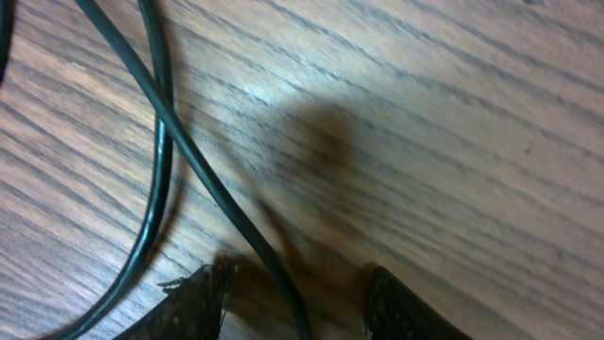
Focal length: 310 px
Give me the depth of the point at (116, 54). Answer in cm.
That's 9.3 cm.
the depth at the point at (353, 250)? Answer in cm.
It's roughly 9.7 cm from the lens.
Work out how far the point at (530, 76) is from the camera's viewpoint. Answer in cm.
Looks like 9.1 cm.
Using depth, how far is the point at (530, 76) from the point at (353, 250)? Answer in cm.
About 7.5 cm.
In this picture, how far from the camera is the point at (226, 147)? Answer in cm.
It's about 9.5 cm away.
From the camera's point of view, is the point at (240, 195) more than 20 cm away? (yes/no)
no
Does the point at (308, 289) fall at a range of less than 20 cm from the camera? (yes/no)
yes
